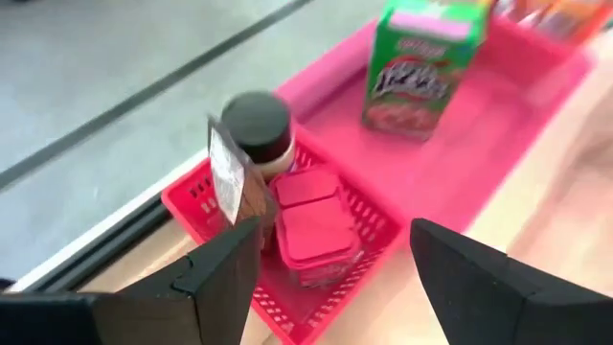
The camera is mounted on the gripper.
1. Tell me, which is farther from the gripper's fingertips: the red basket seen at x=326, y=278 or the green box seen at x=421, y=62?
the green box
2. Considering the red lidded tub seen at x=311, y=225 and the dark-capped jar, which is closer to the gripper's fingertip position?
the red lidded tub
